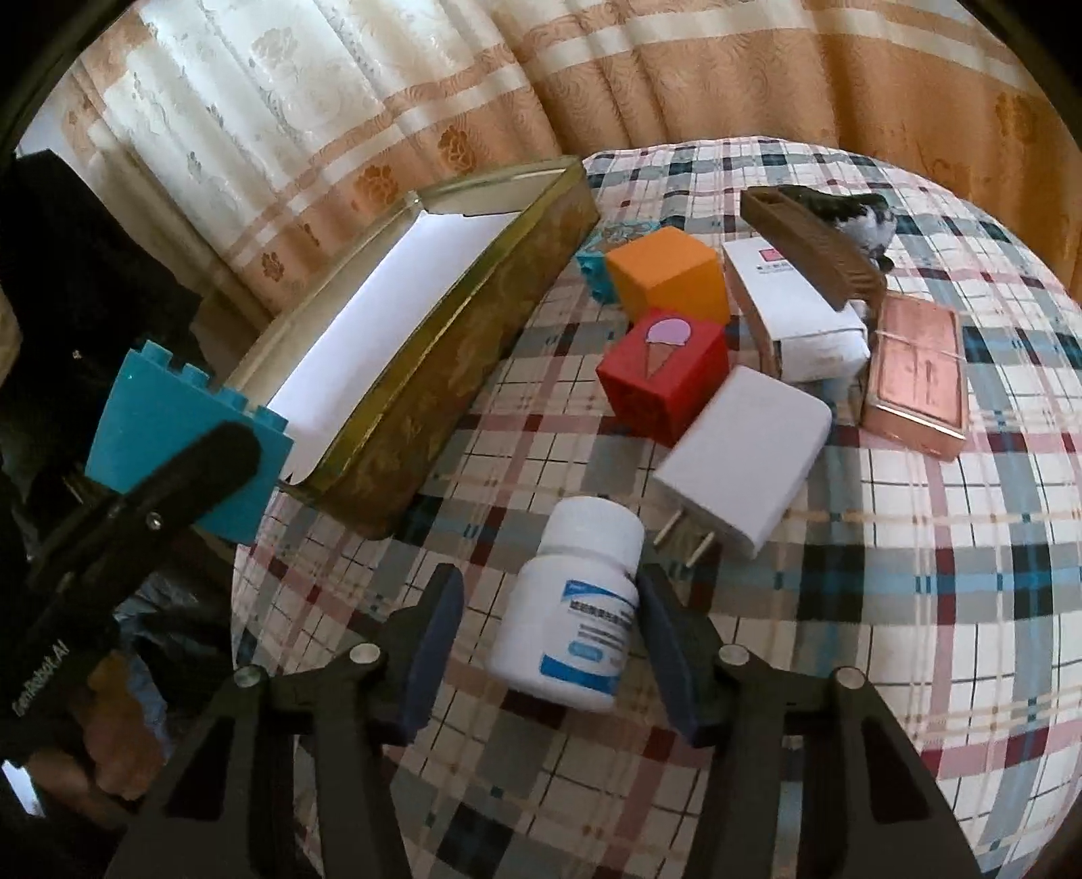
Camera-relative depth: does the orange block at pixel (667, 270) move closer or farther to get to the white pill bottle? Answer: closer
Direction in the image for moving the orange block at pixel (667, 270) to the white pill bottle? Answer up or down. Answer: down
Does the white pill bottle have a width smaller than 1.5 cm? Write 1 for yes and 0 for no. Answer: 0
